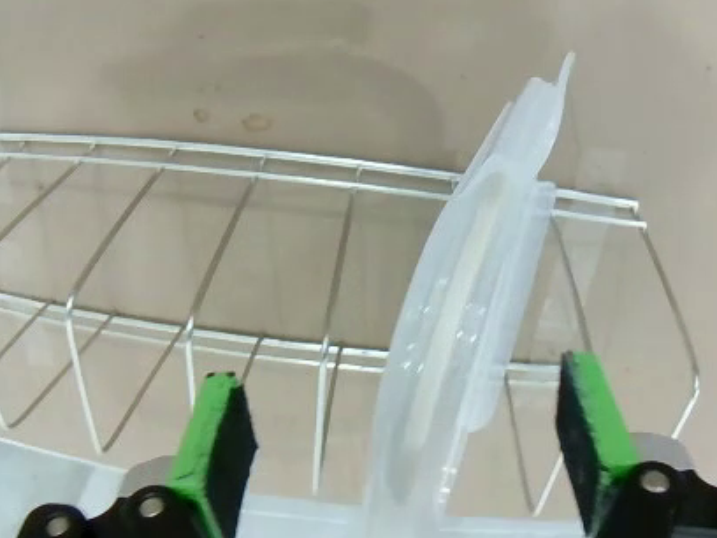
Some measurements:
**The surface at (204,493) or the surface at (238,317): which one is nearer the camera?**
the surface at (204,493)

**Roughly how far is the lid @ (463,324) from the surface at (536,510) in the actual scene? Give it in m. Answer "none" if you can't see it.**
0.287 m

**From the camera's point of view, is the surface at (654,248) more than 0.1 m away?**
yes

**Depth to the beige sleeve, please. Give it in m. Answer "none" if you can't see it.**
none

